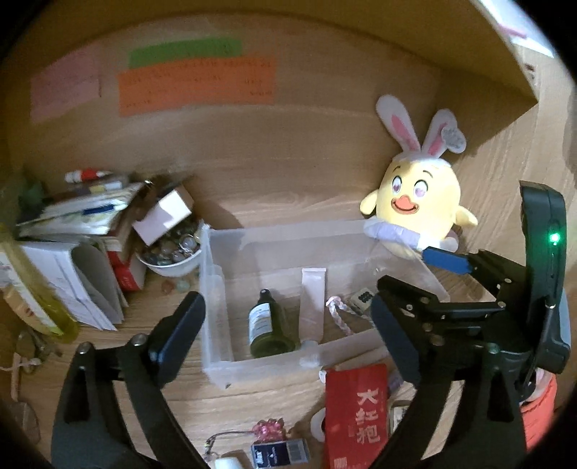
Checking: how far is the point at (x=286, y=135) from my camera right now? (in cm)
=> The distance between the lens and the point at (x=286, y=135) is 29.6 cm.
What's the distance to the point at (x=299, y=280) from the camera position? (in cm)
=> In this image, the depth of the point at (x=299, y=280) is roughly 30.3 cm.
Say which is more distant from the camera: the point at (x=147, y=127) or the point at (x=154, y=371).
=> Of the two, the point at (x=147, y=127) and the point at (x=154, y=371), the farther is the point at (x=147, y=127).
Can you measure the point at (x=363, y=72) to the point at (x=154, y=371)? (in cm)
=> As the crow flies, the point at (x=363, y=72) to the point at (x=154, y=371) is 39.2 cm.
From this vantage point, how far off is the point at (x=334, y=150)? (in cm)
=> In camera coordinates, the point at (x=334, y=150) has a depth of 33.3 cm.
Need depth of the point at (x=236, y=186) from the camera. (in cm)
=> Along the camera's viewing axis, the point at (x=236, y=186) is 32.0 cm out.
